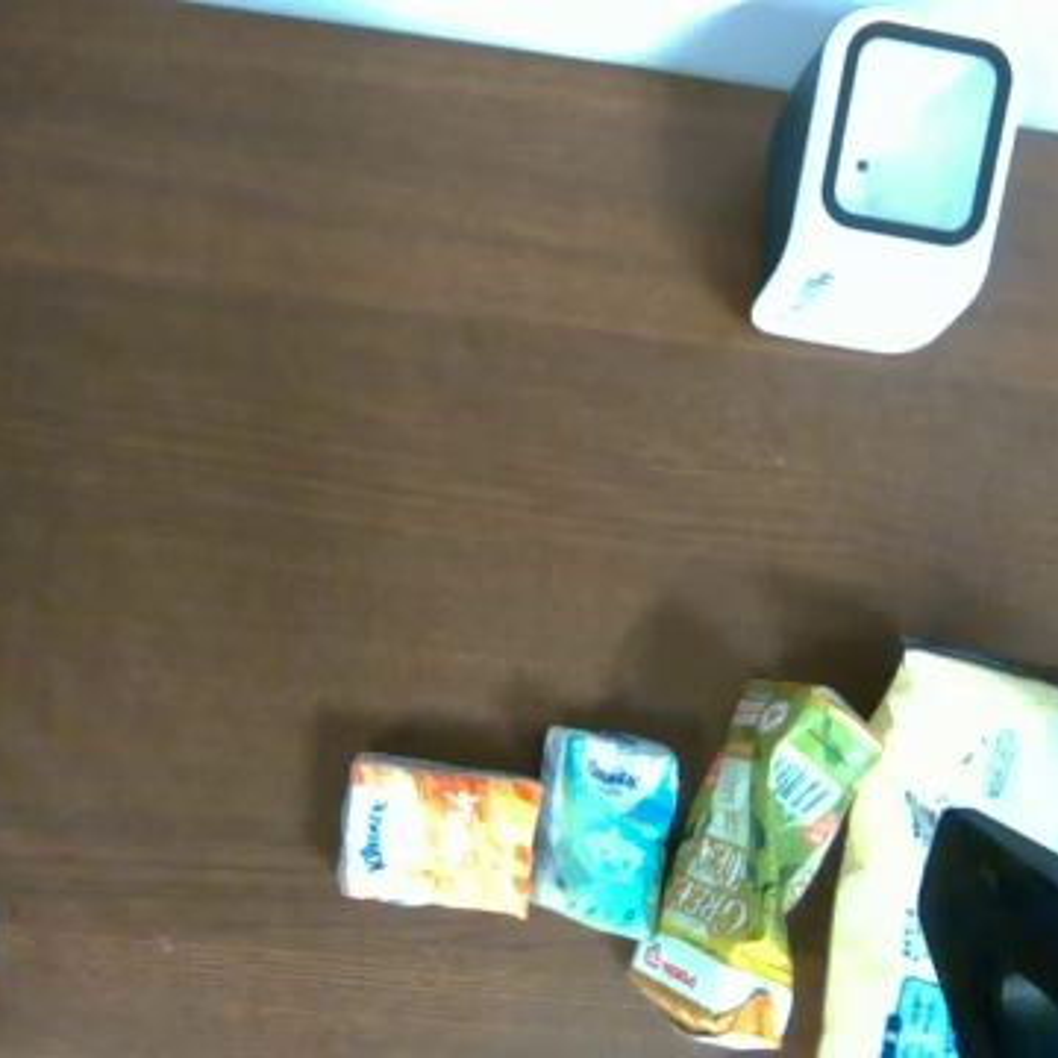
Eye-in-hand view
Which horizontal direction does the small teal packet at (612,774) take toward the green packet at (800,750) in this image, right or left?

Right

Is the small teal packet at (612,774) narrow enough to grasp if the fingers open to 110 mm? Reply YES or NO.

YES

